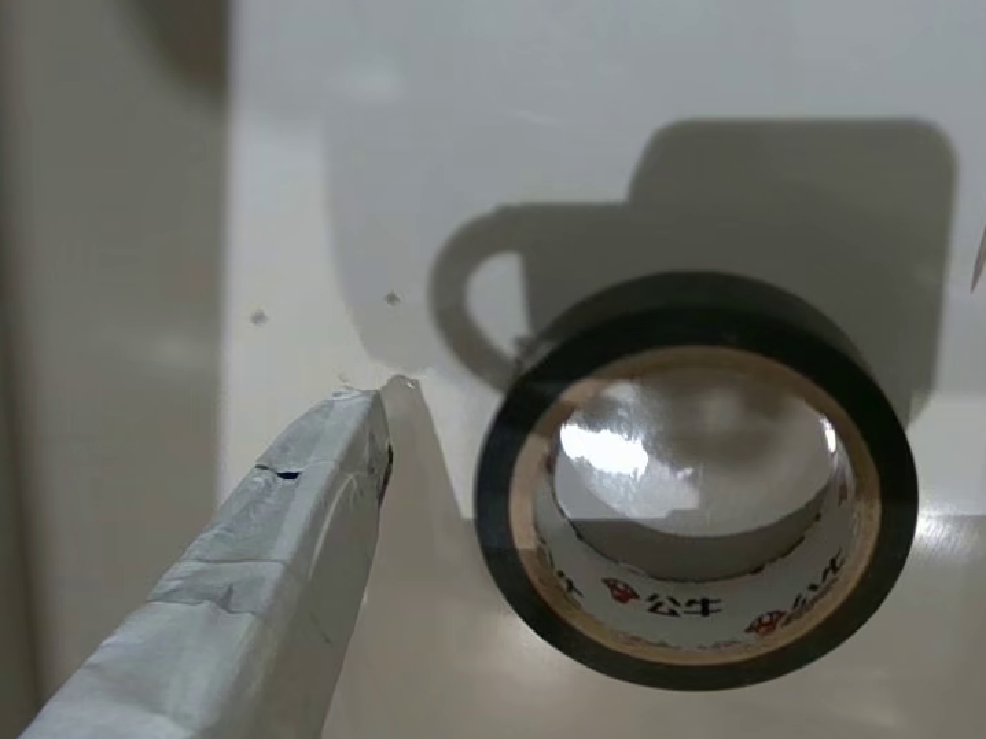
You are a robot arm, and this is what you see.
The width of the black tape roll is 2.6 in.
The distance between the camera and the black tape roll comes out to 5.7 in.
